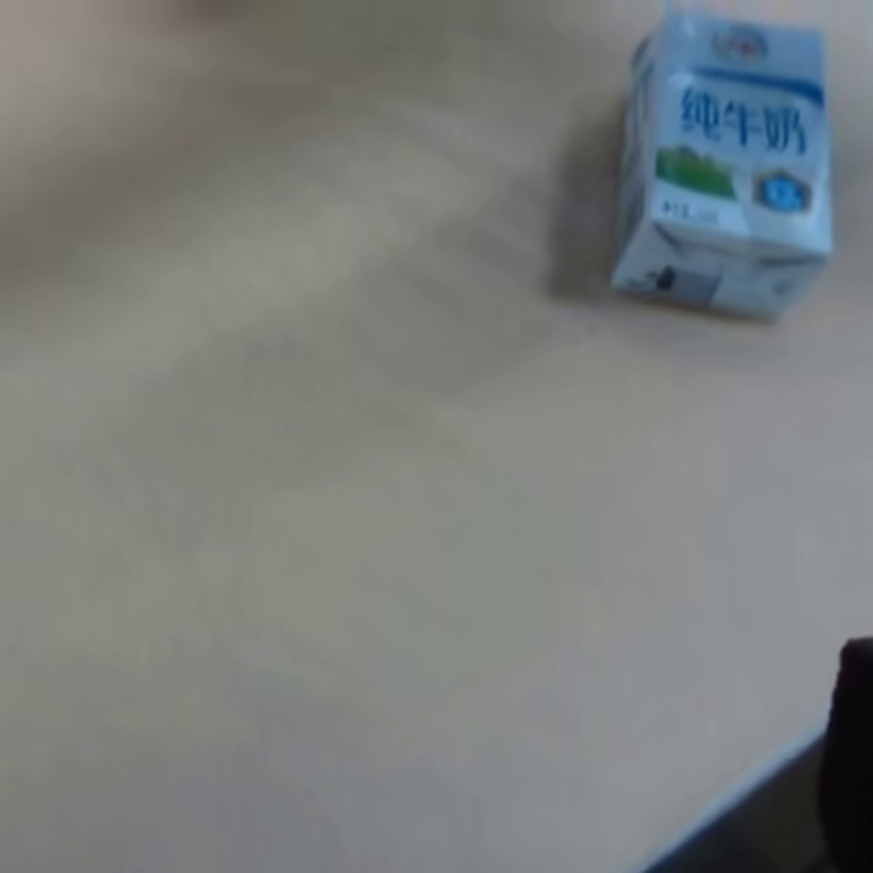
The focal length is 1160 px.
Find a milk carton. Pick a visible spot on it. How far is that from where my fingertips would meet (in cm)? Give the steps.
Where the fingertips would meet: pixel (340, 773), depth ≈ 12.0 cm
Milk carton: pixel (722, 208), depth ≈ 30.9 cm
Ahead = object depth - fingertip depth = 30.9 - 12.0 = 18.9 cm
Right of the fingertips ≈ 10.7 cm
Down from the fingertips ≈ -10.0 cm
Straight-line distance = √(ahead² + right² + down²) = √(18.9² + 10.7² + (-10.0)²) = 23.9 cm
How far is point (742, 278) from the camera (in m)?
0.317
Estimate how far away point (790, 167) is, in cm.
31.6
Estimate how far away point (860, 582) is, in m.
0.294
